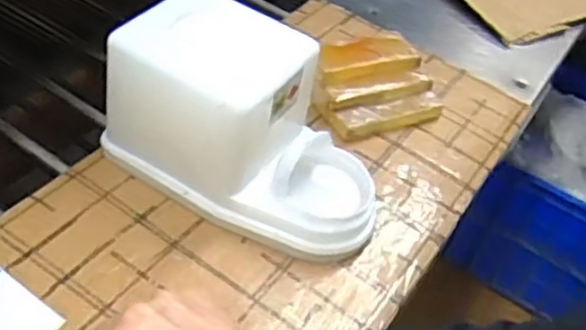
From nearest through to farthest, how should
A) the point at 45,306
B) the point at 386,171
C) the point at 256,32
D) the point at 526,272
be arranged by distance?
1. the point at 45,306
2. the point at 256,32
3. the point at 386,171
4. the point at 526,272

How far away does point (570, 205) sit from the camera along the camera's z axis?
1325mm

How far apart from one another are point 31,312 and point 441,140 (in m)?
0.344

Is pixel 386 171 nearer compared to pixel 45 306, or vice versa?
pixel 45 306

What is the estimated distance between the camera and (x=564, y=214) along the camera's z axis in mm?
1343

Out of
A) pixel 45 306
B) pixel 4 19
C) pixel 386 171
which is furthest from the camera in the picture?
pixel 4 19

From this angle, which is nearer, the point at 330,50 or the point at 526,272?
the point at 330,50

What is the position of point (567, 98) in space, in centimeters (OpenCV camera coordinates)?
(53.5, -13.0, 141.4)

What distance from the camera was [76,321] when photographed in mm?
412

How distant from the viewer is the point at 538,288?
4.897 ft

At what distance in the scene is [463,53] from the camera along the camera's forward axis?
705mm

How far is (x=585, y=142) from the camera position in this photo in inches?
55.79

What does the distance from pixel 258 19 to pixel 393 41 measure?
16.7 centimetres

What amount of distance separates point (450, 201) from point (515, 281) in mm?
1030

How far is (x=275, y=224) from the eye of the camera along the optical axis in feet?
1.518

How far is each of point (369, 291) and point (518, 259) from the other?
42.22 inches

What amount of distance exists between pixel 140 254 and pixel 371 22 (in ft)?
1.229

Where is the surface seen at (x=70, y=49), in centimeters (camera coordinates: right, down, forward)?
(-32.5, -16.7, 102.6)

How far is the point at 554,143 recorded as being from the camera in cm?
140.3

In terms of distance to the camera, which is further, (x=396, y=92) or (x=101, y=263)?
(x=396, y=92)

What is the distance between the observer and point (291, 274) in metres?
0.465

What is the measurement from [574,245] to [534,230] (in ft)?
0.249

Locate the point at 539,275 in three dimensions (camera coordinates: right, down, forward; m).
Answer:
(0.494, 0.220, 1.470)
